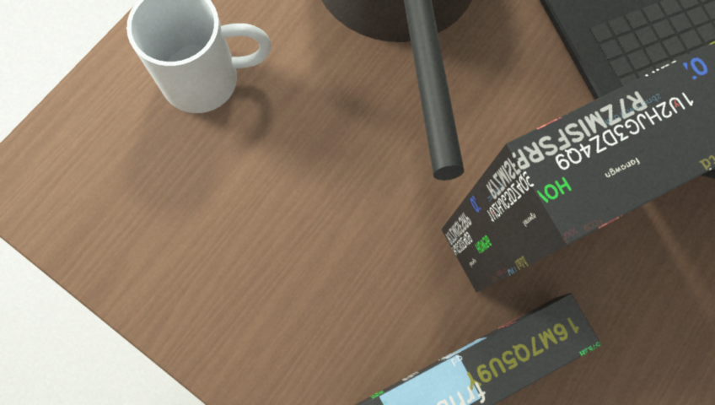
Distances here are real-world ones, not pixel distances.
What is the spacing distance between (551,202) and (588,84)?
0.29 metres

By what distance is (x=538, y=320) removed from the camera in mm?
478

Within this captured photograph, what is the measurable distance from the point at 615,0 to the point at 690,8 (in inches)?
2.88

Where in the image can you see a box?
(588, 170)

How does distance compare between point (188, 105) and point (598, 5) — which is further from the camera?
point (598, 5)

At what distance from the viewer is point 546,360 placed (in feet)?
1.54

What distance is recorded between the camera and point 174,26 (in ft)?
1.74

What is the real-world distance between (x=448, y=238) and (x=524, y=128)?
13.0cm

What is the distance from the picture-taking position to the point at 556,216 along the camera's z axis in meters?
0.32

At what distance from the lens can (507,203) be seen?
362 millimetres

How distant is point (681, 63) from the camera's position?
340 millimetres

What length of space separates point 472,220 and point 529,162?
0.12 meters

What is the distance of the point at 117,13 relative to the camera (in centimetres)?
138.3

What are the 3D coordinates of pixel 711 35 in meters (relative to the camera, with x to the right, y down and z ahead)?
(0.334, -0.157, 0.575)

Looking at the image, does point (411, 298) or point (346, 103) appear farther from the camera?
point (346, 103)

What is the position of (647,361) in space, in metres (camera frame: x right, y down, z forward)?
(0.242, 0.133, 0.508)

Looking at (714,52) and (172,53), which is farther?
(172,53)

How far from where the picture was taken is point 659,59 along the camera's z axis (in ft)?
1.86
